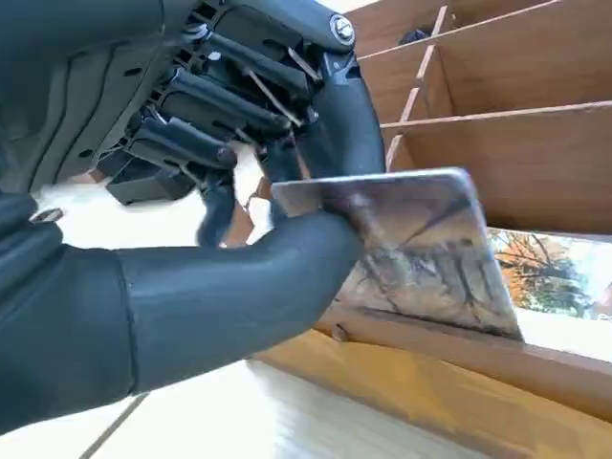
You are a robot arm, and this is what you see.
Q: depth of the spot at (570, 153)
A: From the viewpoint of this photo, the spot at (570, 153) is 13.6 cm away.
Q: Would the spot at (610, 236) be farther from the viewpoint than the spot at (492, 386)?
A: yes
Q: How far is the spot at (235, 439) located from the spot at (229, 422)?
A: Measured in 3D, the distance from the spot at (235, 439) to the spot at (229, 422) is 1.2 cm.
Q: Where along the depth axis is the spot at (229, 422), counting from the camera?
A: The z-distance from the camera to the spot at (229, 422) is 21.6 cm.
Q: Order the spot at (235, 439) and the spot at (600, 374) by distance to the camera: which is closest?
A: Looking at the spot at (235, 439) and the spot at (600, 374), what sits nearer the lens is the spot at (600, 374).
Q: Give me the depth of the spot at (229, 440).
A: The spot at (229, 440) sits 20.6 cm from the camera.
